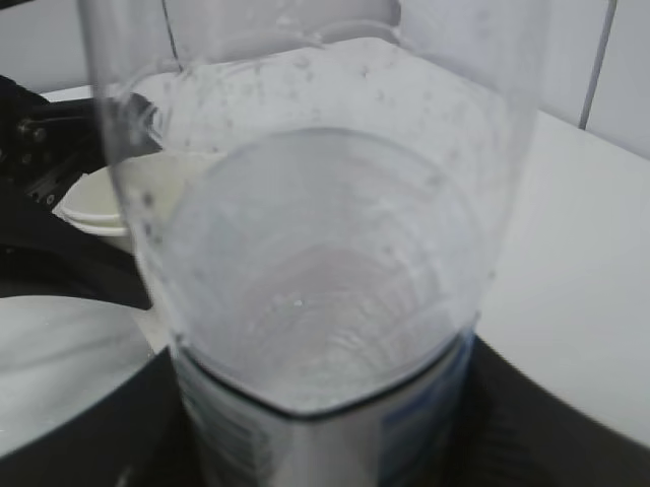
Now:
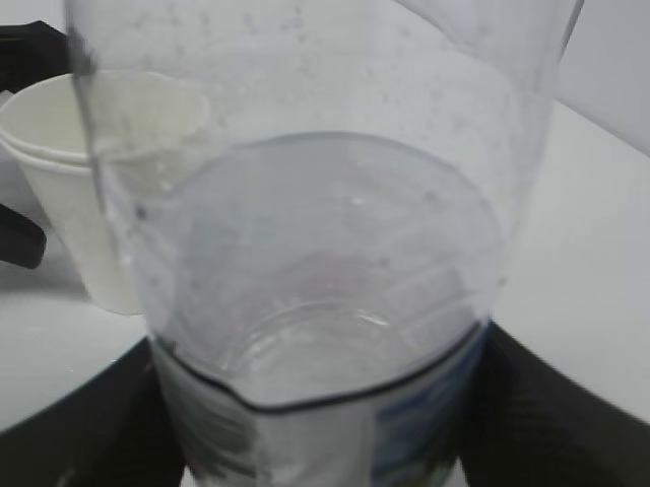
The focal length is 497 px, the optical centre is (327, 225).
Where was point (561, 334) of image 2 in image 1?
[627, 382]
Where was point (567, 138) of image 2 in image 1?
[613, 174]
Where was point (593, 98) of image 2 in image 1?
[636, 132]
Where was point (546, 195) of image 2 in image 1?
[598, 236]
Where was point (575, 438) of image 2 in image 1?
on the gripper
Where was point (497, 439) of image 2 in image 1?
on the gripper
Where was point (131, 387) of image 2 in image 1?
on the gripper
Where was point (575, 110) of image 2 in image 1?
[619, 144]
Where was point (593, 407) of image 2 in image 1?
on the gripper
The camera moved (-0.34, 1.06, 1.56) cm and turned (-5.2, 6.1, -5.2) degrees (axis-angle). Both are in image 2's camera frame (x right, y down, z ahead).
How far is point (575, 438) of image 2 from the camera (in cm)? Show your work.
Match in image 1: it moves with the camera, so can't triangulate
Estimated depth: about 6.5 cm
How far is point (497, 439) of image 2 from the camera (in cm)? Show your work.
Match in image 1: it moves with the camera, so can't triangulate
Estimated depth: about 8.6 cm
